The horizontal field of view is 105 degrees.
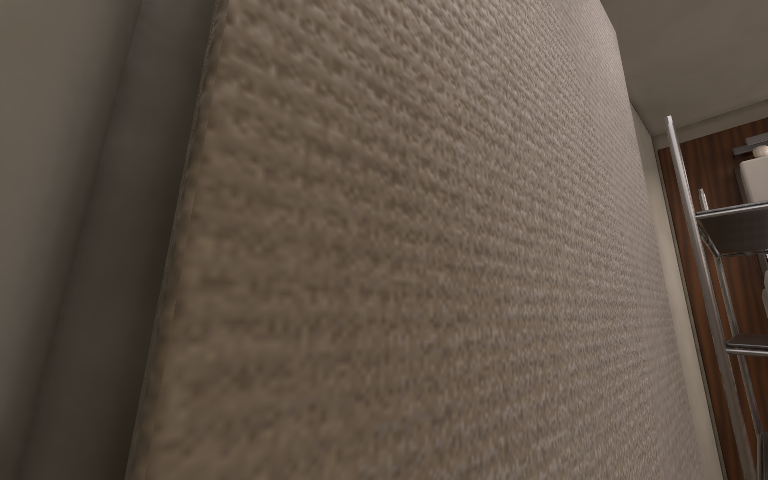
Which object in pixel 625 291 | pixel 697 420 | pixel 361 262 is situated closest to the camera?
pixel 361 262

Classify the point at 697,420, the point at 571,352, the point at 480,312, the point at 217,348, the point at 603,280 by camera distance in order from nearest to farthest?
the point at 217,348 → the point at 480,312 → the point at 571,352 → the point at 603,280 → the point at 697,420

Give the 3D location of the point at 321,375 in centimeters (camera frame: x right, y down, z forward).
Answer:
(-3.8, 8.2, 18.1)

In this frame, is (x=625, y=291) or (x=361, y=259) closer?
(x=361, y=259)

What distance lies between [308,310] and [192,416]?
0.07m

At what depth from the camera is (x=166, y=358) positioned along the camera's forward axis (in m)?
0.14

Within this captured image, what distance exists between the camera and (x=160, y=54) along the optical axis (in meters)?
0.29

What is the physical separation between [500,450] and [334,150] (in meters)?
0.31

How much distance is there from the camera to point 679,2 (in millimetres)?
1438

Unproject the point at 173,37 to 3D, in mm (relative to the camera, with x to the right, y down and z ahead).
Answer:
(-210, -202, 297)

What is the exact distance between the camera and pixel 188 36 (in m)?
0.31

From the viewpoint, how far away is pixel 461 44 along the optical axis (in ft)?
1.19

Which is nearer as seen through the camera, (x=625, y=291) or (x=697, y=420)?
(x=625, y=291)

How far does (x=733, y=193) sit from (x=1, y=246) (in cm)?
330.8

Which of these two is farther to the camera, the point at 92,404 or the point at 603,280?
the point at 603,280

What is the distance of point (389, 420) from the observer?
0.677ft

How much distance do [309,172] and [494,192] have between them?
0.782 ft

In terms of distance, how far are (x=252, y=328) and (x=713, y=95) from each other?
3164mm

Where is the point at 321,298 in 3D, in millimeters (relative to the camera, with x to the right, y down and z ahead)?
(-40, 37, 189)

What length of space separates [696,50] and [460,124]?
2376mm

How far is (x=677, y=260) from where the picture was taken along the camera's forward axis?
7.477 feet

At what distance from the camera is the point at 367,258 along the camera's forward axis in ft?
0.71

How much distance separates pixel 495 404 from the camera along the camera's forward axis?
0.29 metres
